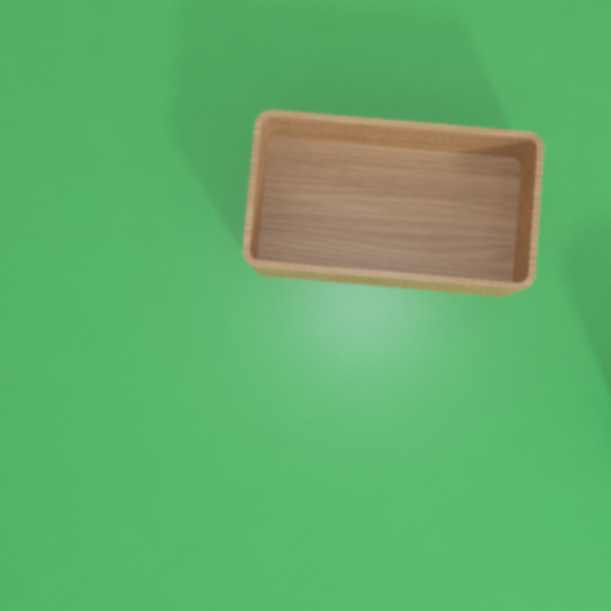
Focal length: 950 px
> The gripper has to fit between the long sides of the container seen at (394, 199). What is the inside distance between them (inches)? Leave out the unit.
4.3
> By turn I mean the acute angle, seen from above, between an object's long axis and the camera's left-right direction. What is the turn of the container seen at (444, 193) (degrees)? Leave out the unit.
5
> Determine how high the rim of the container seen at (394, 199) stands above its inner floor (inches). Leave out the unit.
2.6
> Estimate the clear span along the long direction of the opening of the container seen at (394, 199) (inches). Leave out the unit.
8.1
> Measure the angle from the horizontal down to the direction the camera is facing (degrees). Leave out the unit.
86
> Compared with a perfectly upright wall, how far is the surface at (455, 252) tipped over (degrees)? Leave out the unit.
90
